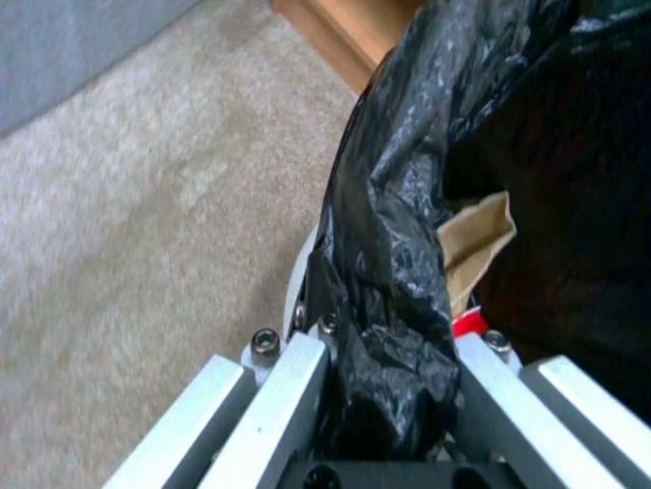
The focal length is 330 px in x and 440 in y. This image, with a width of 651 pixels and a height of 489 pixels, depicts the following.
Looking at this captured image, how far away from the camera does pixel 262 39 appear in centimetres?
57.2

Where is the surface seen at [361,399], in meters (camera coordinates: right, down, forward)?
(0.009, 0.028, 0.080)

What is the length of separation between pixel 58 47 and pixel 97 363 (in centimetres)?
24.9

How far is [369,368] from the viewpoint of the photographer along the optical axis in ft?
0.271

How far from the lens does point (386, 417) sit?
78mm

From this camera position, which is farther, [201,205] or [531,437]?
[201,205]

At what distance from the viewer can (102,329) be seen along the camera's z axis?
32.5cm

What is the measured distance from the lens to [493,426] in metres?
0.075

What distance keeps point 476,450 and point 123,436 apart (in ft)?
1.072

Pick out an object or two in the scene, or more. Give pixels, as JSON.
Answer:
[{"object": "trash bin", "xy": [297, 299]}, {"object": "red packet", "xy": [468, 322]}, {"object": "brown paper bag", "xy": [475, 233]}]

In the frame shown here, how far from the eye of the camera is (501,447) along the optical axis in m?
0.073

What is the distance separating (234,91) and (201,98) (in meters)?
0.053

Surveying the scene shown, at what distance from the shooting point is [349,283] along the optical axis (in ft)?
0.333

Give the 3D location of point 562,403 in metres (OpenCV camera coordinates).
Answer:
(0.056, 0.028, 0.077)

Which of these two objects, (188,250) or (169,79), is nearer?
(188,250)

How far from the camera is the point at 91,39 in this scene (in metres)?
0.377

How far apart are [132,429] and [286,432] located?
30.9cm

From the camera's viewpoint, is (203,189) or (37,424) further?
(203,189)
